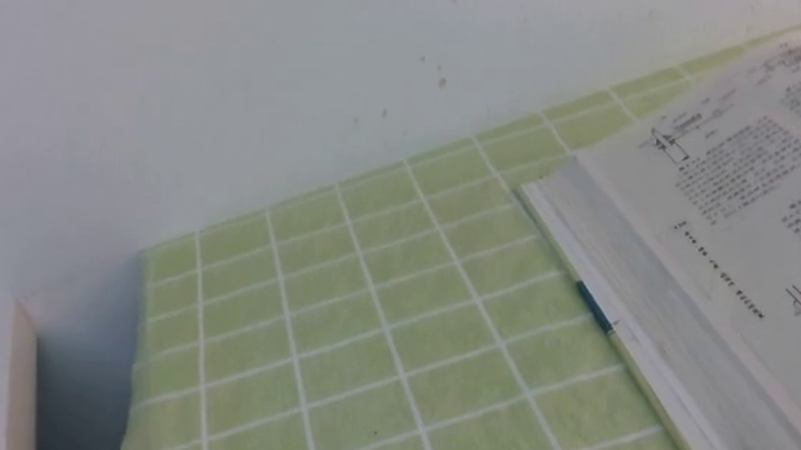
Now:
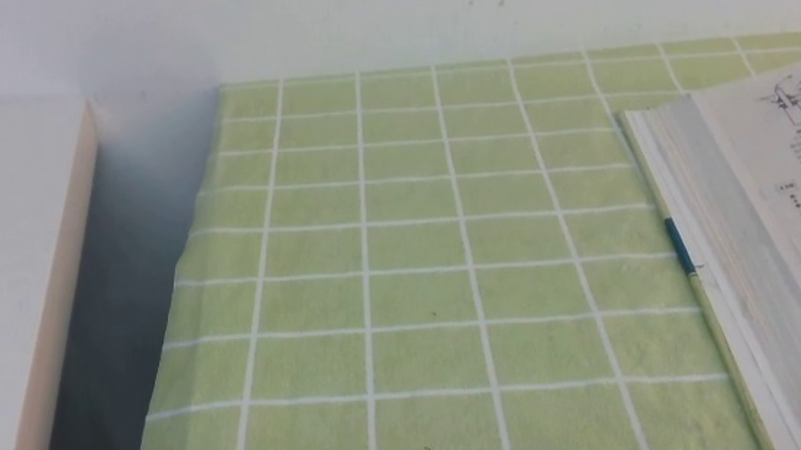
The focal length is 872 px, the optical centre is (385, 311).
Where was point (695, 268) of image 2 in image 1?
[612, 325]
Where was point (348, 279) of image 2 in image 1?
[288, 418]
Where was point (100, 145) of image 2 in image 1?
[38, 334]
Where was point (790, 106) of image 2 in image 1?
[668, 146]
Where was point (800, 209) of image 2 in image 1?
[696, 244]
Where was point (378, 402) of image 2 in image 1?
out of view
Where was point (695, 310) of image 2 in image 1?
[620, 367]
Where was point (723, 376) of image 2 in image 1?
[657, 429]
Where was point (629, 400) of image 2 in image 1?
out of view
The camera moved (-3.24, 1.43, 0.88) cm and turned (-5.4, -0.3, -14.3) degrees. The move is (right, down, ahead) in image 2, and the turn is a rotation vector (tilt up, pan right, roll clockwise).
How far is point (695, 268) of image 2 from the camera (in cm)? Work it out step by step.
In image 1: (612, 325)
Lens distortion: small
Without the rotation = (612, 325) rotated by (5.4, 0.3, 14.3) degrees = (617, 300)
Shift in x = 617 − 695 = -78 px
Pixels from centre = 617 − 385 = 232 px
Depth = (focal length × move right − pixels from centre × move ahead) ÷ shift = (872 × (-3.24) − 232 × 0.88) ÷ (-78) = (-2825.28 − 204.16) ÷ (-78) = -3029.44 ÷ (-78) = 38.8 cm
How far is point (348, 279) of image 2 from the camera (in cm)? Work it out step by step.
In image 1: (288, 418)
Lens distortion: small
Without the rotation = (288, 418) rotated by (5.4, 0.3, 14.3) degrees = (280, 310)
Shift in x = 280 − 348 = -68 px
Pixels from centre = 280 − 385 = -105 px
Depth = (focal length × move right − pixels from centre × move ahead) ÷ shift = (872 × (-3.24) − (-105) × 0.88) ÷ (-68) = (-2825.28 − (-92.4)) ÷ (-68) = -2732.88 ÷ (-68) = 40.2 cm
